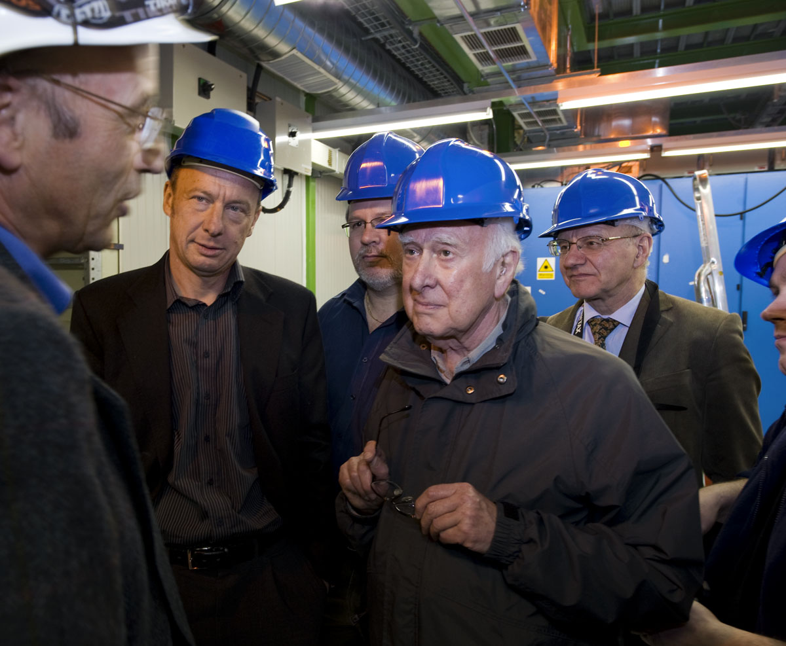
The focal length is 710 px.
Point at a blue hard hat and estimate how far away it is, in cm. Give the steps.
Pixel: (458, 188)
Edge pixels: (397, 188), (523, 191)
Size in the image = √((523 - 397)² + (191 - 188)²) = 126 px
Actual size ≈ 20.1 cm
Depth = focal length × actual size / size in the image = 710 × 20.1 / 126 = 113.3 cm
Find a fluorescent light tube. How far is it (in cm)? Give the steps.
Pixel: (396, 125)
Edge pixels: (300, 136), (490, 114)
Size in the image = √((490 - 300)² + (136 - 114)²) = 191 px
Actual size ≈ 80.5 cm
Depth = focal length × actual size / size in the image = 710 × 80.5 / 191 = 299.2 cm
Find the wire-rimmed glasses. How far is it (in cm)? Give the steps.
Pixel: (140, 127)
Edge pixels: (40, 74), (160, 130)
Size in the image = √((160 - 40)² + (130 - 74)²) = 132 px
Actual size ≈ 14.9 cm
Depth = focal length × actual size / size in the image = 710 × 14.9 / 132 = 80.1 cm
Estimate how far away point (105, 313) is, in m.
1.294
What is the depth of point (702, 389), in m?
1.411
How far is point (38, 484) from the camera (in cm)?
54.2
